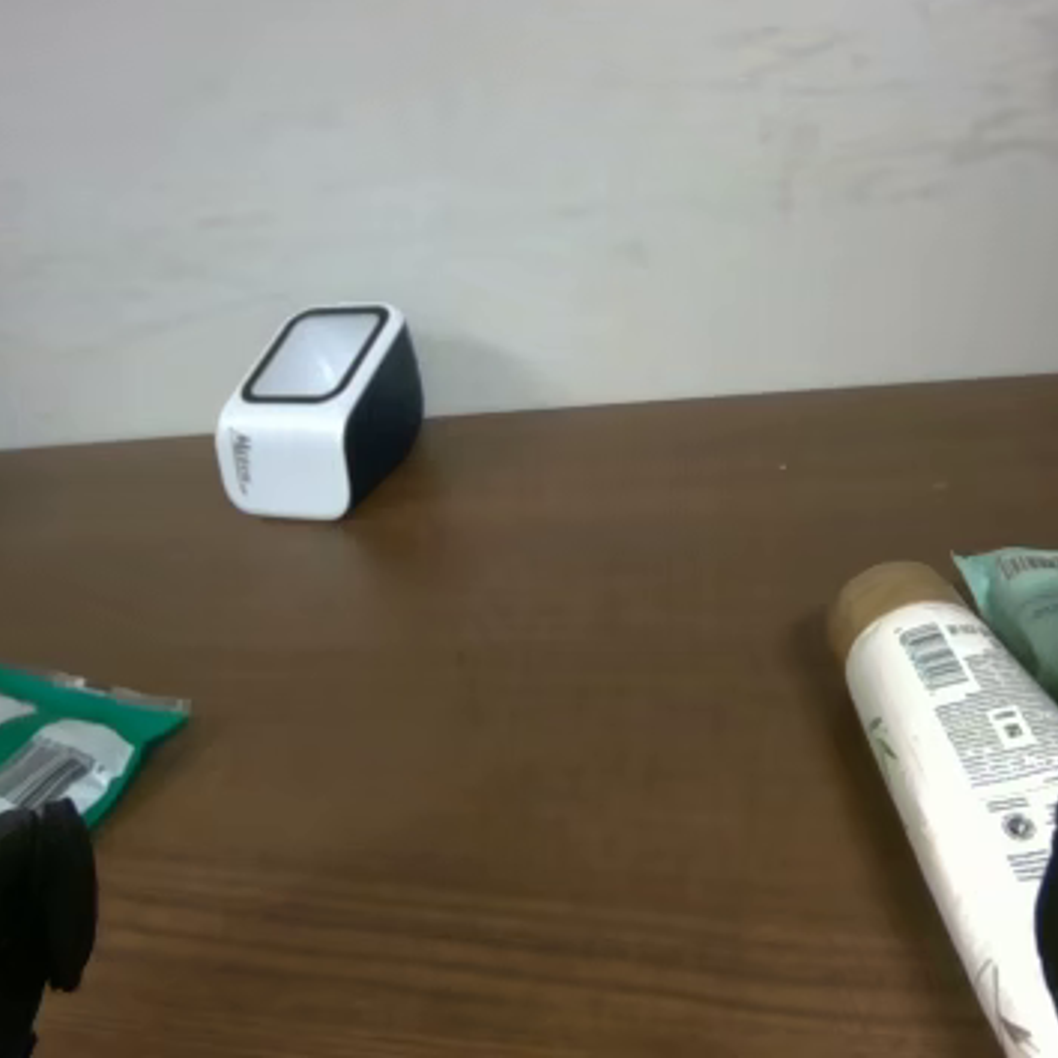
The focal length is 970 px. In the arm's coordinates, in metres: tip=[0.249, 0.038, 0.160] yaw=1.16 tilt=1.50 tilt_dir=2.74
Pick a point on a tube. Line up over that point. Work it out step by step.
Tube: pixel (981, 754)
Spot straight below the gripper: below the picture
Error right in the picture ≈ 0.099 m
Error up in the picture ≈ 0.130 m
Picture right, in the arm's axes = (cos(yaw), sin(yaw)) = (cos(1.16), sin(1.16)) = (0.399, 0.917)
Picture up, in the arm's axes = (-sin(yaw), cos(yaw)) = (-0.917, 0.399)
Move = error right × picture right + error up × picture up = 0.099 × (0.399, 0.917) + 0.130 × (-0.917, 0.399) = (-0.080, 0.143) m
Target = tip + move = (0.249, 0.038) + (-0.080, 0.143) = (0.169, 0.181) m
Distance to move = √((-0.080)² + 0.143²) = 0.164 m
Already lined up (within 0.02 m)? 0.164 ≥ 0.02, so no
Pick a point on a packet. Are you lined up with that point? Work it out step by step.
Packet: pixel (25, 739)
Spot straight below the gripper: below the picture
Error right in the picture ≈ -0.240 m
Error up in the picture ≈ 0.235 m
Picture right, in the arm's axes = (cos(yaw), sin(yaw)) = (cos(1.16), sin(1.16)) = (0.399, 0.917)
Picture up, in the arm's axes = (-sin(yaw), cos(yaw)) = (-0.917, 0.399)
Move = error right × picture right + error up × picture up = -0.240 × (0.399, 0.917) + 0.235 × (-0.917, 0.399) = (-0.311, -0.126) m
Target = tip + move = (0.249, 0.038) + (-0.311, -0.126) = (-0.062, -0.088) m
Distance to move = √((-0.311)² + (-0.126)²) = 0.336 m
Lined up (within 0.02 m)? 0.336 ≥ 0.02, so no
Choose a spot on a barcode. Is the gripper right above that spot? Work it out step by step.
Barcode: pixel (927, 653)
Spot straight below the gripper: below the picture
Error right in the picture ≈ 0.101 m
Error up in the picture ≈ 0.176 m
Picture right, in the arm's axes = (cos(yaw), sin(yaw)) = (cos(1.16), sin(1.16)) = (0.399, 0.917)
Picture up, in the arm's axes = (-sin(yaw), cos(yaw)) = (-0.917, 0.399)
Move = error right × picture right + error up × picture up = 0.101 × (0.399, 0.917) + 0.176 × (-0.917, 0.399) = (-0.121, 0.163) m
Target = tip + move = (0.249, 0.038) + (-0.121, 0.163) = (0.128, 0.201) m
Distance to move = √((-0.121)² + 0.163²) = 0.203 m
Lined up (within 0.02 m)? 0.203 ≥ 0.02, so no
